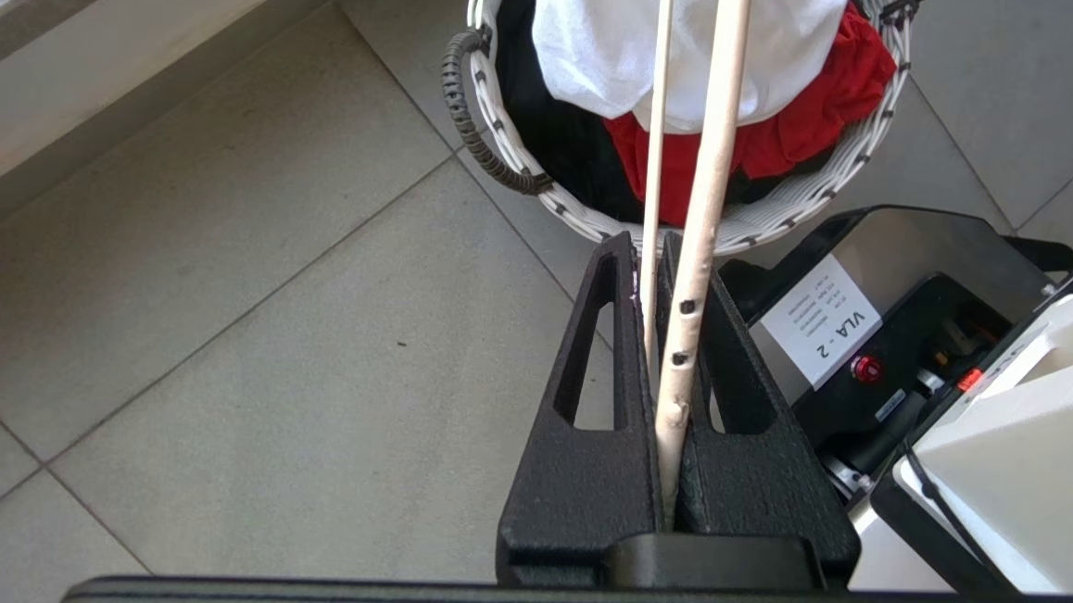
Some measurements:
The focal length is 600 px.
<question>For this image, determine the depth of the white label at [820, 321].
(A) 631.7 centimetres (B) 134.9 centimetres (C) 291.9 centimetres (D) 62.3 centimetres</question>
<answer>(D) 62.3 centimetres</answer>
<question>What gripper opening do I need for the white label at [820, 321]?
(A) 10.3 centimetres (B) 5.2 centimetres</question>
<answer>(A) 10.3 centimetres</answer>
